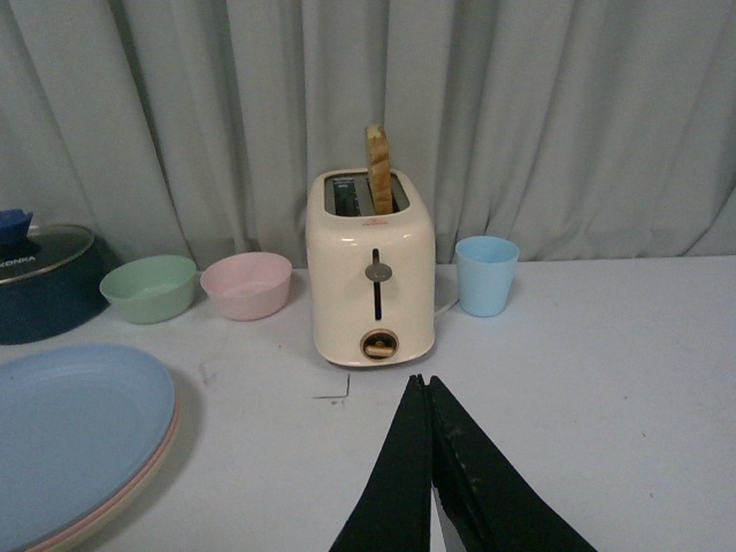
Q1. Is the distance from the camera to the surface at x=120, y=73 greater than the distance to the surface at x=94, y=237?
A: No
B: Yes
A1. A: No

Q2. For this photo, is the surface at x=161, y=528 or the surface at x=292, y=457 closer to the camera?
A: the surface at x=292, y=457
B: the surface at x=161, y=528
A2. B: the surface at x=161, y=528

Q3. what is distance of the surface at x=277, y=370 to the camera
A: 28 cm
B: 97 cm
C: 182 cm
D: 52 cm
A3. D: 52 cm

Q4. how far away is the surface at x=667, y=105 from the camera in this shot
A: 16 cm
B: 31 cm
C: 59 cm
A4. C: 59 cm

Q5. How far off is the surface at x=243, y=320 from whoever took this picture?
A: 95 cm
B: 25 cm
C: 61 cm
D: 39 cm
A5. C: 61 cm

